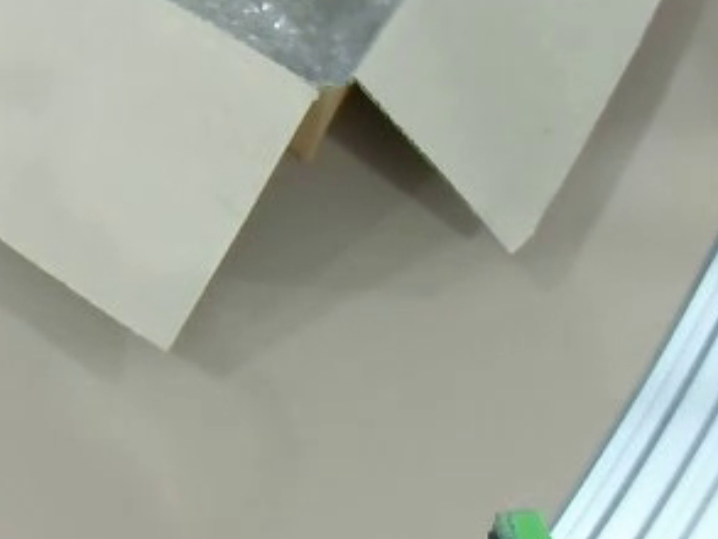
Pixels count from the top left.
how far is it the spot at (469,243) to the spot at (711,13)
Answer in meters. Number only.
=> 0.199
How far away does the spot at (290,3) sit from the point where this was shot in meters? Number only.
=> 0.409
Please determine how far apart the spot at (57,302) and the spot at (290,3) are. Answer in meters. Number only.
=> 0.178
